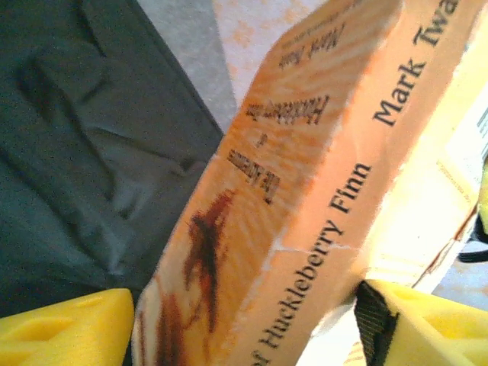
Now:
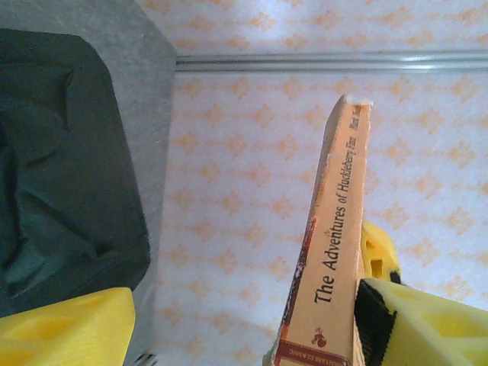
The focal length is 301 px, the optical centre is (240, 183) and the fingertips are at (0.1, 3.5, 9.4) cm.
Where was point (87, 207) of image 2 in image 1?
[157, 127]
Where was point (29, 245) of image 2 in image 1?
[121, 176]
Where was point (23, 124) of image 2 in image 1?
[58, 62]
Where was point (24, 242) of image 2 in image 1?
[114, 174]
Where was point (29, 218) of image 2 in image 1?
[108, 151]
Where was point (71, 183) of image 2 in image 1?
[131, 108]
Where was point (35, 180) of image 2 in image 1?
[95, 114]
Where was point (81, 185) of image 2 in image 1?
[141, 107]
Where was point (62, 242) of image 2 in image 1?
[146, 168]
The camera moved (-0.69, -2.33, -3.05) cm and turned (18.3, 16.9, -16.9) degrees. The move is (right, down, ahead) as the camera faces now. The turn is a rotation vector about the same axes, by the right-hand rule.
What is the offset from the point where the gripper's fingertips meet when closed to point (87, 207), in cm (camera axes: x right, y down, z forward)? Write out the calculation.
Same point in image 1: (157, 127)
Lens distortion: small
Corrected for the turn = (157, 127) rotated by (-18.3, -16.9, 16.9) degrees = (62, 184)
Disparity in x = 62 − 87 = -25 px
Pixels from centre = 62 − 240 = -178 px
Depth = (focal length × move right − pixels from centre × move ahead) ÷ disparity = (301 × (-0.69) − (-178) × (-3.05)) ÷ (-25) = (-207.69 − 542.9) ÷ (-25) = -750.59 ÷ (-25) = 30.0 cm
Right of the camera ≈ -15.4 cm
Down from the camera ≈ 2.3 cm
Offset = (right, down, depth) − fingertips = (-15.4, 2.3, 30.0) − (0.1, 3.5, 9.4) = (-15.5, -1.2, 20.6) cm
Between the fingers? no
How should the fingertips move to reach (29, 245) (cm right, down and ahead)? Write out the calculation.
Same point in image 1: (121, 176)
Lens distortion: small
Corrected for the turn = (121, 176) rotated by (-18.3, -16.9, 16.9) degrees = (-10, 224)
Disparity in x = -10 − 29 = -39 px
Pixels from centre = -10 − 240 = -250 px
Depth = (focal length × move right − pixels from centre × move ahead) ÷ disparity = (301 × (-0.69) − (-250) × (-3.05)) ÷ (-39) = (-207.69 − 762.5) ÷ (-39) = -970.19 ÷ (-39) = 24.9 cm
Right of the camera ≈ -17.7 cm
Down from the camera ≈ 5.2 cm
Offset = (right, down, depth) − fingertips = (-17.7, 5.2, 24.9) − (0.1, 3.5, 9.4) = (-17.8, 1.7, 15.5) cm
Between the fingers? no
